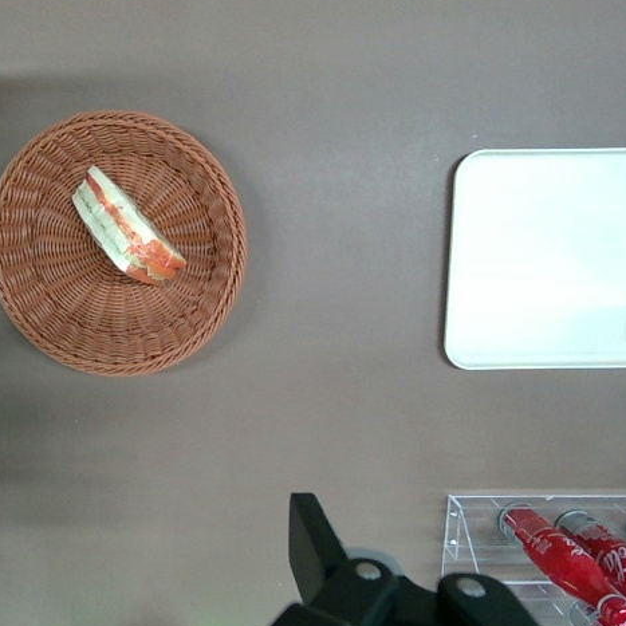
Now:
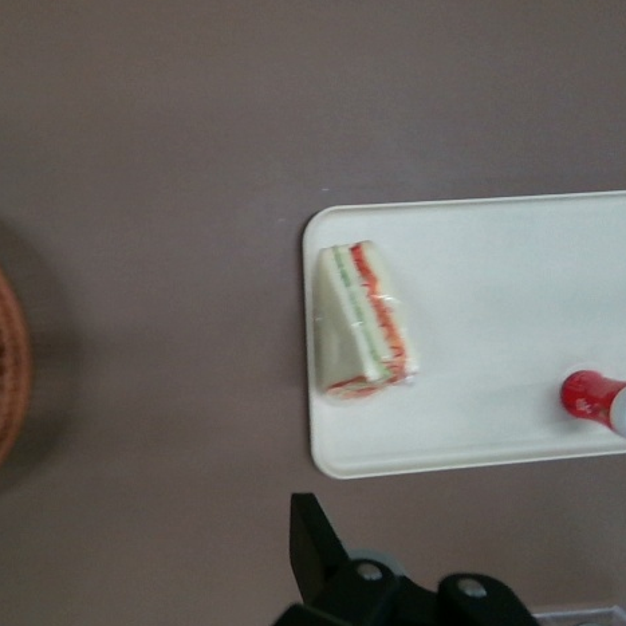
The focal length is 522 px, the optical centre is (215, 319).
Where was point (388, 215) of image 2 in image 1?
[523, 159]
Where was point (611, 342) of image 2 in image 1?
out of view
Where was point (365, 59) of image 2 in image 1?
[519, 29]
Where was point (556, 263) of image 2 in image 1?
out of view
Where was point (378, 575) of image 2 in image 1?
on the gripper
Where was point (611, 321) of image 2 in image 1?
out of view
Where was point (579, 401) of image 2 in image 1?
out of view
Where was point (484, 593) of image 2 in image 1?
on the gripper
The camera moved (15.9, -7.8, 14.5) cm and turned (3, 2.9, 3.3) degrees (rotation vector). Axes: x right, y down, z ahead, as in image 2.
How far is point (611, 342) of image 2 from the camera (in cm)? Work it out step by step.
In image 1: out of view, so can't triangulate
Depth by eye ≈ 52.2 cm
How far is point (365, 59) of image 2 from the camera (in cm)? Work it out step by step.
In image 1: (519, 29)
Lens distortion: small
With the camera's turn undone = (519, 29) rotated by (-3, -2.9, -3.3) degrees = (462, 56)
Shift in x = 462 − 365 = 97 px
Pixels from centre = 462 − 215 = 247 px
Depth = (focal length × move right − pixels from centre × move ahead) / shift = (522 × 15.9 − 247 × 14.5) / 97 = (8299.8 − 3581.5) / 97 = 4718.3 / 97 = 48.6 cm
